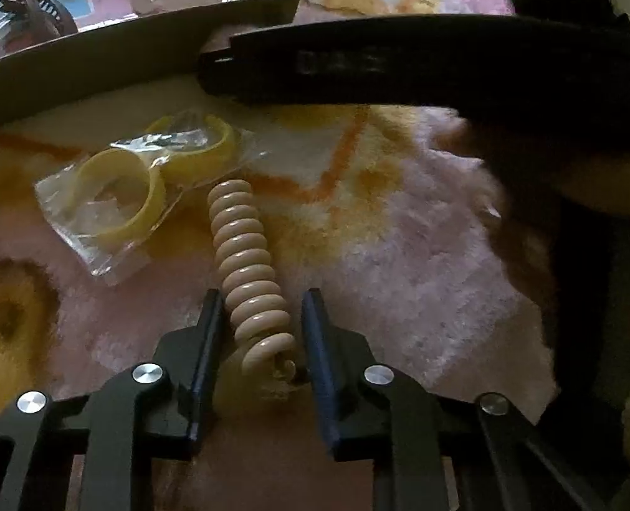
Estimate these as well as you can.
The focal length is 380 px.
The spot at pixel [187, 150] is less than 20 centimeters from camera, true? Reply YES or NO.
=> YES
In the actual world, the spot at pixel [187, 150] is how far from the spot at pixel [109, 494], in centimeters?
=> It's about 11.7 centimeters.
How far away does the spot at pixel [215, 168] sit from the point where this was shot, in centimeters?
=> The camera is 13.4 centimeters from the spot at pixel [215, 168].
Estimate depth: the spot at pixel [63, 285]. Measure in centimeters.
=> Roughly 10.8 centimeters.
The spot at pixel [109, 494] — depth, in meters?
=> Close to 0.046 meters.
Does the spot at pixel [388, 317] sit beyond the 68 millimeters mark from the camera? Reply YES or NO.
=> YES
